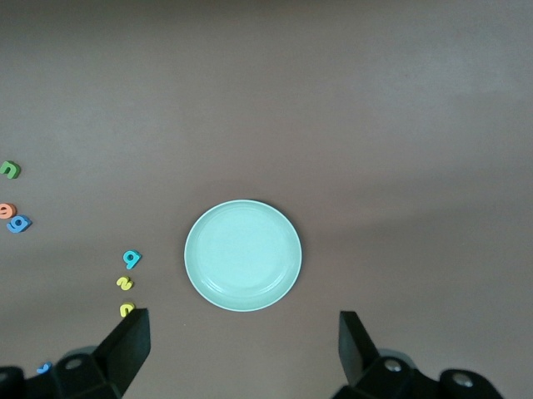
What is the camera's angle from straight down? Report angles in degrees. 9°.
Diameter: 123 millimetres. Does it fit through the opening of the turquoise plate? Yes.
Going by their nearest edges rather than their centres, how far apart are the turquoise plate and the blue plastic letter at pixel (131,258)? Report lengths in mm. 83 millimetres.
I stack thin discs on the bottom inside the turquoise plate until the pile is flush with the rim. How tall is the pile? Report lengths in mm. 19 millimetres.
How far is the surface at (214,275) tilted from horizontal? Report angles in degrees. 7°.
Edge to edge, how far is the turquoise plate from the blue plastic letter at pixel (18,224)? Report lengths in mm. 273 millimetres.
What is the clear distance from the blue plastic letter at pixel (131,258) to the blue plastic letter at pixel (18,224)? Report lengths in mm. 167 millimetres.
